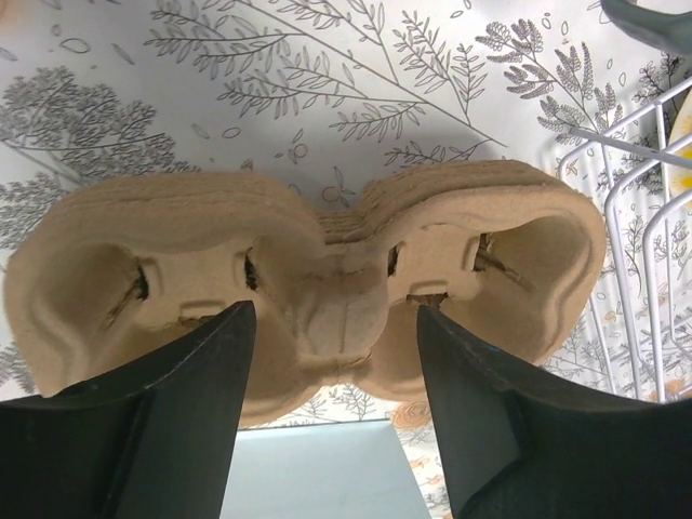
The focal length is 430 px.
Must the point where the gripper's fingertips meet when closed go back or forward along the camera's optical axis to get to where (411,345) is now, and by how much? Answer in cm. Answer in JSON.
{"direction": "forward", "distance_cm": 5.1}

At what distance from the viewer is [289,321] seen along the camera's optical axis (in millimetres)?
163

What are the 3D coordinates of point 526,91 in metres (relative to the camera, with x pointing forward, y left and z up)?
(0.198, -0.089, 0.081)

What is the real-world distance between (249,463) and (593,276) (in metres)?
0.243

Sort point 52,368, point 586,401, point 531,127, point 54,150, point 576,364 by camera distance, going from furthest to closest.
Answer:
point 576,364, point 531,127, point 54,150, point 52,368, point 586,401

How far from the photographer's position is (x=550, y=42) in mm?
188

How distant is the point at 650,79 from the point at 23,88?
0.279 m

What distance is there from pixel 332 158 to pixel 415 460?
0.287m

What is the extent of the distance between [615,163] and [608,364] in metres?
0.193

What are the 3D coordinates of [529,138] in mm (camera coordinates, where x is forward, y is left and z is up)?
(214, -97, 63)

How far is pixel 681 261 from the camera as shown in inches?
11.95

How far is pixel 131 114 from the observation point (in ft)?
0.533

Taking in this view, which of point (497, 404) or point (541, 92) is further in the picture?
point (541, 92)

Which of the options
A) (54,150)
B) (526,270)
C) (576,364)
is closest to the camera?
(54,150)

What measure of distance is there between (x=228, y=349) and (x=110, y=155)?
103 millimetres

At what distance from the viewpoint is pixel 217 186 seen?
132 millimetres

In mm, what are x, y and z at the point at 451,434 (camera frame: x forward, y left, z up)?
(107, -29, -43)

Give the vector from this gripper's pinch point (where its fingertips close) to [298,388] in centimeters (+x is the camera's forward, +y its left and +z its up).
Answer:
(2.8, 1.5, -3.4)

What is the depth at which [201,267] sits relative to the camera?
7.12 inches

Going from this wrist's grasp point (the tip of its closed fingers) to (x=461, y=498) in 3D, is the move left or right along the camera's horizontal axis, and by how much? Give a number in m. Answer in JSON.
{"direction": "right", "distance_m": 0.030}

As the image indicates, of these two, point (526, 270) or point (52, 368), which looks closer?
point (52, 368)

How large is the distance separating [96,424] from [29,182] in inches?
6.04

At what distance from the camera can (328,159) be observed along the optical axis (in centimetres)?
19.3

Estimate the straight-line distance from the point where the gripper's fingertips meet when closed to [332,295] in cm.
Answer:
0.7

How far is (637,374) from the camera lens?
0.365m

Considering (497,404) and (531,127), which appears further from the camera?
(531,127)

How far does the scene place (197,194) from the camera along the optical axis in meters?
0.127
